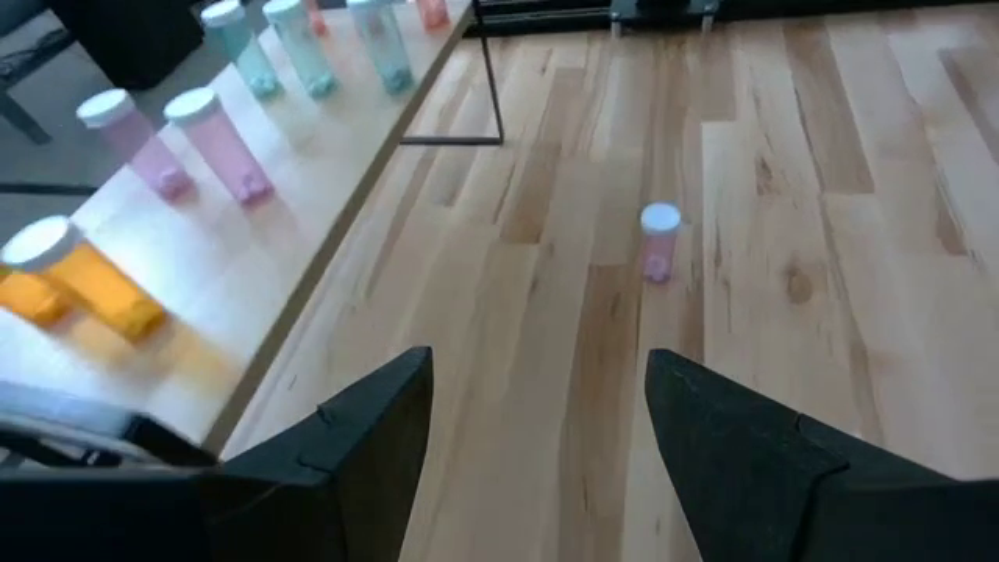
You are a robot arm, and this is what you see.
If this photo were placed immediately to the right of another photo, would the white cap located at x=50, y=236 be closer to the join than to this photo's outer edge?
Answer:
Yes.
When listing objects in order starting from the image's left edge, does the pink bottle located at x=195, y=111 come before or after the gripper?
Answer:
Before.
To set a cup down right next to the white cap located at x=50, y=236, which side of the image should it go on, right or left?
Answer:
Left.
